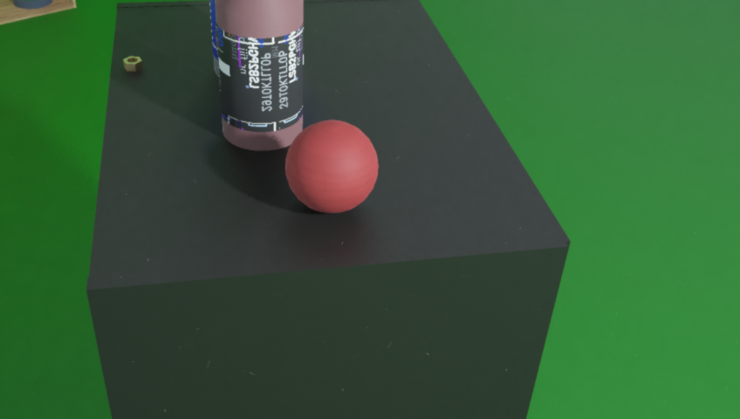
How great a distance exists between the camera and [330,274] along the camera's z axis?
47.6 centimetres

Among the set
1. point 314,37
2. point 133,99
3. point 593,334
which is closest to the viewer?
point 133,99

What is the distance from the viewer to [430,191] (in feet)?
1.774

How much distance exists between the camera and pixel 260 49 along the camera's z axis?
20.67 inches

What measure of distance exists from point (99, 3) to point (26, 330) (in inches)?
56.11

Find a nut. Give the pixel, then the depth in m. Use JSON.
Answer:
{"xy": [133, 64], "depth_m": 0.649}

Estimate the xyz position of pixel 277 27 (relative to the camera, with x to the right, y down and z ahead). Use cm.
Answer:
(-5.8, -11.4, 52.0)

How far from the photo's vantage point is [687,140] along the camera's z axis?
2.060 m

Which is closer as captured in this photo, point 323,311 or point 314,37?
point 323,311

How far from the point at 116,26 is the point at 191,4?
7.8cm

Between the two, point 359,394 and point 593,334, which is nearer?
point 359,394

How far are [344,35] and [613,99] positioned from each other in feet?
5.372

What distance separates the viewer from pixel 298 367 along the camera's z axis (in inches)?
20.33

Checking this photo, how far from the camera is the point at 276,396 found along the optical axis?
20.78 inches

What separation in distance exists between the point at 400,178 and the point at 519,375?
0.516 feet

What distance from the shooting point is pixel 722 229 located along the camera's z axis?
1766 mm

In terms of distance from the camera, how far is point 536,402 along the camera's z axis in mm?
1350

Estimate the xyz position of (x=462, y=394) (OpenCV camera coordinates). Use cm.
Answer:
(6.3, 12.6, 56.4)
